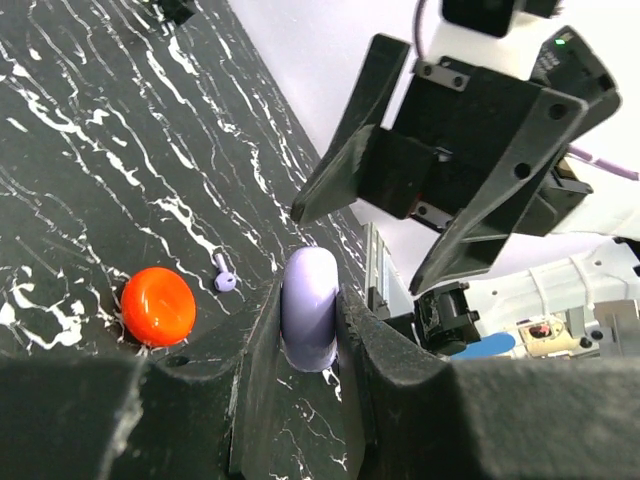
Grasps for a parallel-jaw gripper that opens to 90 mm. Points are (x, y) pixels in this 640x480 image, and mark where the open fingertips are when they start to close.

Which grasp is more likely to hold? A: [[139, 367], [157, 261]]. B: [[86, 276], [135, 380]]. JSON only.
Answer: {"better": "A", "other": "slips"}

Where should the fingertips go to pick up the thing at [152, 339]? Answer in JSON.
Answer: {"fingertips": [[128, 258], [173, 363]]}

